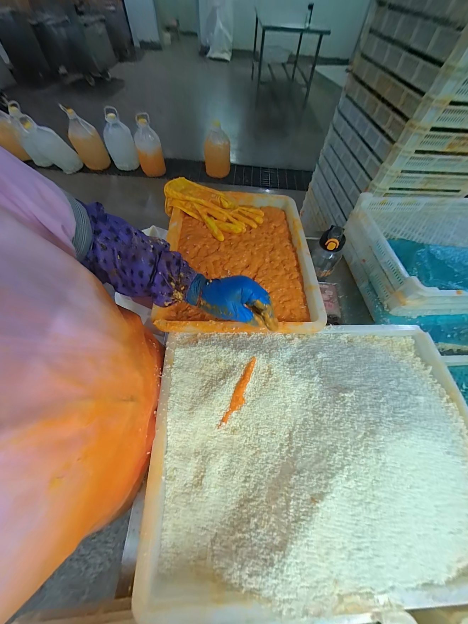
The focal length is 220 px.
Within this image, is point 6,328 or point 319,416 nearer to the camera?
point 6,328

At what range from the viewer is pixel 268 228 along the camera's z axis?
0.730 m

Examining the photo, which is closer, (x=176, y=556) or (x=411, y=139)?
(x=176, y=556)

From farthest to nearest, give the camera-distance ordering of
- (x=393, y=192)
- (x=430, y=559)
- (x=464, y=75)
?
(x=393, y=192) → (x=464, y=75) → (x=430, y=559)

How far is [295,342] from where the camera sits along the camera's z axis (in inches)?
18.20

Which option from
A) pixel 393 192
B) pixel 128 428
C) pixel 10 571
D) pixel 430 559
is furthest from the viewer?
pixel 393 192

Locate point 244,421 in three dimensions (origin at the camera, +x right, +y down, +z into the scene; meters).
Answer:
(0.019, 0.204, 0.400)

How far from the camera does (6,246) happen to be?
0.190 metres

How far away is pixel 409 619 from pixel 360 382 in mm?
305

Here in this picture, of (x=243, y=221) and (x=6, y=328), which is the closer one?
(x=6, y=328)

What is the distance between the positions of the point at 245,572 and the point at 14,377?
39.2 centimetres

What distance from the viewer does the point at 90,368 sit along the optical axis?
220 mm

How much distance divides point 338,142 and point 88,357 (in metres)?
1.908

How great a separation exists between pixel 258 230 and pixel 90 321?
24.16 inches

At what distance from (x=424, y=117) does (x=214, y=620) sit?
1421 mm

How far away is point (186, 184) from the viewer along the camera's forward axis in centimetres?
83.6

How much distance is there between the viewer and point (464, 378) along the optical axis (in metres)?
0.619

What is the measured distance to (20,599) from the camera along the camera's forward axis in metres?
0.177

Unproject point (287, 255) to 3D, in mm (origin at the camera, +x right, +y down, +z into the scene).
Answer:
(159, -169, 645)

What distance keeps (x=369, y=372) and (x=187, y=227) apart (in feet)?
2.172

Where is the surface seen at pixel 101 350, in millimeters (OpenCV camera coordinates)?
(-146, 43, 237)

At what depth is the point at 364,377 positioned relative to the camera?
380 millimetres

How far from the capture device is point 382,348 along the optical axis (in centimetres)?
50.6
